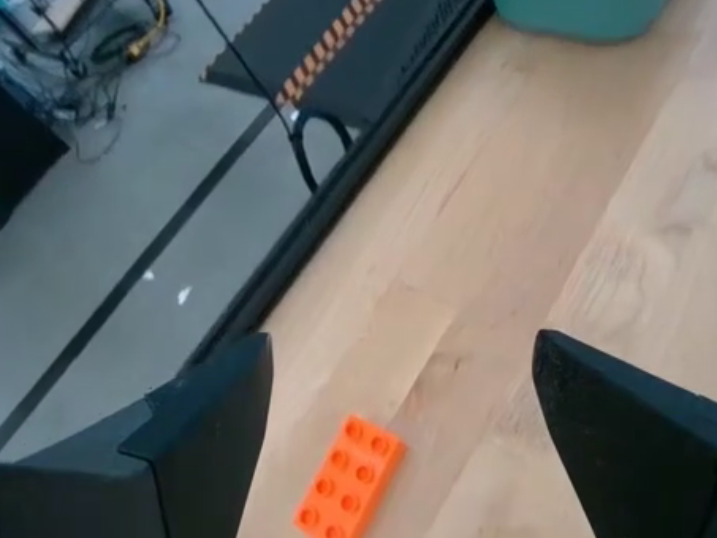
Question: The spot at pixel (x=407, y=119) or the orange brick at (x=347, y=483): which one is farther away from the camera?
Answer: spot at pixel (x=407, y=119)

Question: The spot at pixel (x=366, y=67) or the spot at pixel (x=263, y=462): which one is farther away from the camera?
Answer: spot at pixel (x=366, y=67)

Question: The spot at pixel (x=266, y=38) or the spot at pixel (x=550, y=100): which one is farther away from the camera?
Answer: spot at pixel (x=266, y=38)

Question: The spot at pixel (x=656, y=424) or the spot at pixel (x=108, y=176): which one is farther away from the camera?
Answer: spot at pixel (x=108, y=176)

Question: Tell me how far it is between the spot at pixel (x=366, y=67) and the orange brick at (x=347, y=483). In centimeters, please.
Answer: 149.8

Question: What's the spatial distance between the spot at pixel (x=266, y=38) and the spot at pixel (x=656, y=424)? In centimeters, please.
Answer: 221.5

